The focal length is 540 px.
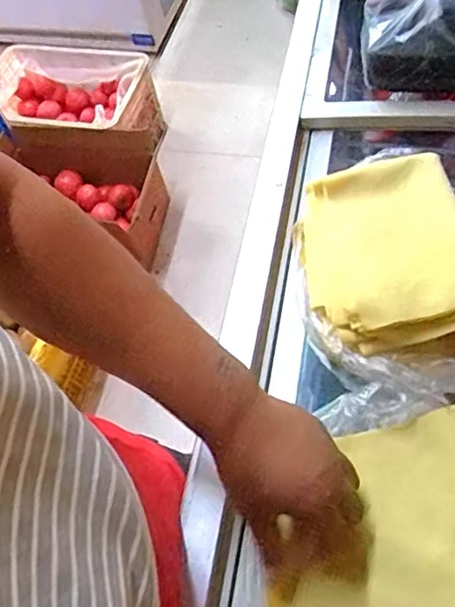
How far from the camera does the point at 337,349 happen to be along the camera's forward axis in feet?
1.781

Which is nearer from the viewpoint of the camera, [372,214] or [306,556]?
[306,556]

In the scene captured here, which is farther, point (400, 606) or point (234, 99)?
point (234, 99)

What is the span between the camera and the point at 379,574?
470 millimetres

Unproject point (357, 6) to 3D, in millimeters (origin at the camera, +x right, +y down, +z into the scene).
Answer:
(221, -506, 847)

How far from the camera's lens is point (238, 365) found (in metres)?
0.439

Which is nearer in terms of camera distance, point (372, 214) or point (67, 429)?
point (67, 429)

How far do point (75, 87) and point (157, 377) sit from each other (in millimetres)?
1747

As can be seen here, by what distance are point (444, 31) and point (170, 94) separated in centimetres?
182.2

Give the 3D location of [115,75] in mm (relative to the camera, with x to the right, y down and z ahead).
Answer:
(-393, -801, 1826)

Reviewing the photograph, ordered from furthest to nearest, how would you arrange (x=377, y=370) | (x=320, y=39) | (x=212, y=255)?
1. (x=212, y=255)
2. (x=320, y=39)
3. (x=377, y=370)

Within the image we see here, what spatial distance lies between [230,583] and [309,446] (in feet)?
0.451

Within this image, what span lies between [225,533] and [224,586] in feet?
0.123

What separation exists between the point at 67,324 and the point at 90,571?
0.565 ft

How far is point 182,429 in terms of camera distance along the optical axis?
798 mm

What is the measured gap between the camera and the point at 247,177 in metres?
1.829

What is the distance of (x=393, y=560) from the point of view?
0.471 meters

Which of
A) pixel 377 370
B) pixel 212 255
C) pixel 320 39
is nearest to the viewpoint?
pixel 377 370

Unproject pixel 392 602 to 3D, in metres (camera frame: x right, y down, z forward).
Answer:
(0.132, 0.231, 0.462)

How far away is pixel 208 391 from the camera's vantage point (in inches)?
16.91

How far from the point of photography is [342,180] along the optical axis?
22.70 inches

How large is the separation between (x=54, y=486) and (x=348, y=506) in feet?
0.821

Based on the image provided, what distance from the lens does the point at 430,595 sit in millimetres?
456
